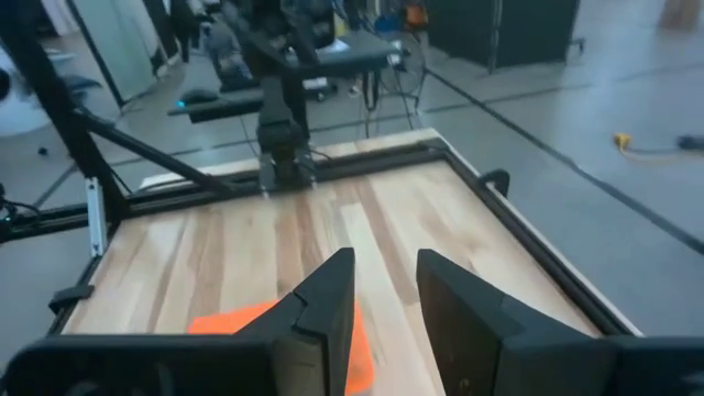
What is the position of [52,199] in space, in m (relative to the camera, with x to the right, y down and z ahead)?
(-2.092, -0.006, 2.470)

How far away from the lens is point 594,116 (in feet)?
9.396

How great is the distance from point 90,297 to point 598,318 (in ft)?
2.457

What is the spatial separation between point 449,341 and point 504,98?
12.074 feet

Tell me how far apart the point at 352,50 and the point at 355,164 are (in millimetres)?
597

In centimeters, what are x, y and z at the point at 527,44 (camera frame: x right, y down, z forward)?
(186.9, -167.0, 381.0)

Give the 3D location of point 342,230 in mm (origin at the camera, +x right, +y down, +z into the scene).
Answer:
(-19, 55, 658)

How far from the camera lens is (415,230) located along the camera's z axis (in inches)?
25.21

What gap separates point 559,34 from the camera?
380.6 cm

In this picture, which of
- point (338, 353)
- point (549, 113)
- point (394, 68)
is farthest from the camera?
point (394, 68)

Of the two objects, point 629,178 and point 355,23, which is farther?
point 629,178

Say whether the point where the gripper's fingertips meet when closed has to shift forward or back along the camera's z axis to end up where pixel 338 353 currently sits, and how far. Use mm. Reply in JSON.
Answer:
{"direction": "back", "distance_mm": 37}

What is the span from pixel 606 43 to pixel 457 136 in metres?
3.316

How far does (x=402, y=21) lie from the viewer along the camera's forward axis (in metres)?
4.894

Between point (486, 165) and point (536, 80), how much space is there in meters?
1.861

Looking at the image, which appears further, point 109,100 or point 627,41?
point 627,41

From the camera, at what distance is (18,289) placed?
60.6cm

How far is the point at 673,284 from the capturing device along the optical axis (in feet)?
4.943

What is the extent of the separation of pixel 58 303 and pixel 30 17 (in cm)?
44.9

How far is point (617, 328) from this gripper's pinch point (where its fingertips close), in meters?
0.471

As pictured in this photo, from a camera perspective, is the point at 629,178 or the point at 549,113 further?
the point at 549,113

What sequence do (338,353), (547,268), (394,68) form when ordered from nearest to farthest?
1. (338,353)
2. (547,268)
3. (394,68)

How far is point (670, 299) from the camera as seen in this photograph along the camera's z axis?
1.449m

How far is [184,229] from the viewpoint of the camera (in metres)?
0.705

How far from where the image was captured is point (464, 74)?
4.013 meters

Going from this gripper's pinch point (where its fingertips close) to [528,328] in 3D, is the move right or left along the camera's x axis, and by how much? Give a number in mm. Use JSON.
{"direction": "right", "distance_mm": 19}

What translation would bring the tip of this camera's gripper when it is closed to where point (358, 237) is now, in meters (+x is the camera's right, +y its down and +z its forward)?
(-0.001, 0.046, 0.531)
